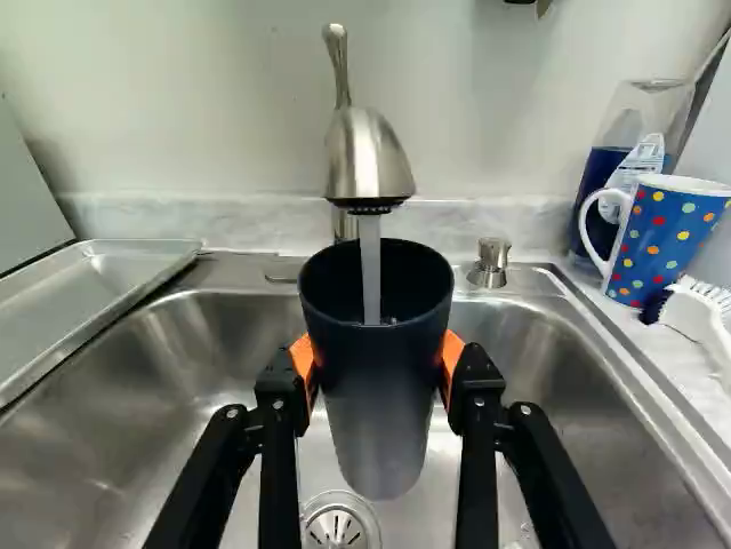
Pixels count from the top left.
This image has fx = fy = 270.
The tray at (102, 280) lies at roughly 48.5 cm from the camera.
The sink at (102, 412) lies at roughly 29.4 cm from the camera.
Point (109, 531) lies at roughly 28.3 cm from the camera.
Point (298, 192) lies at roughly 45.1 cm from the camera.
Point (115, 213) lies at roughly 46.5 cm from the camera.
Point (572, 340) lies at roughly 30.2 cm from the camera.
